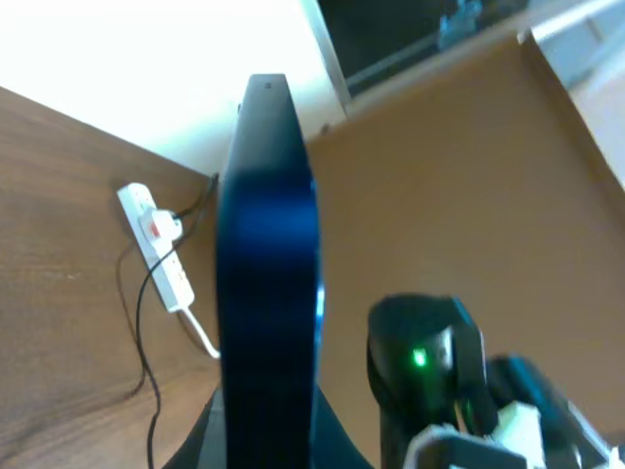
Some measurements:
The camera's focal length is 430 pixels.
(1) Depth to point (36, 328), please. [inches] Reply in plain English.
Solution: From where the picture was taken, point (36, 328) is about 15.9 inches away.
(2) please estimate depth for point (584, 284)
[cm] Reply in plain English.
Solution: The camera is separated from point (584, 284) by 90.6 centimetres.
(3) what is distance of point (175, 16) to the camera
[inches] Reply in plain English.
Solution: From the lens, point (175, 16) is about 20.5 inches away.
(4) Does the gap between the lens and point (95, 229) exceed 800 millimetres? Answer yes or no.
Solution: no
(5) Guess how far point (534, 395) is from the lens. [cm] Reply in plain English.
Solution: Relative to the camera, point (534, 395) sits at a depth of 29.2 centimetres.
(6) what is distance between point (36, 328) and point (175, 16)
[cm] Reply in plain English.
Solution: The distance from point (36, 328) to point (175, 16) is 39.9 centimetres.
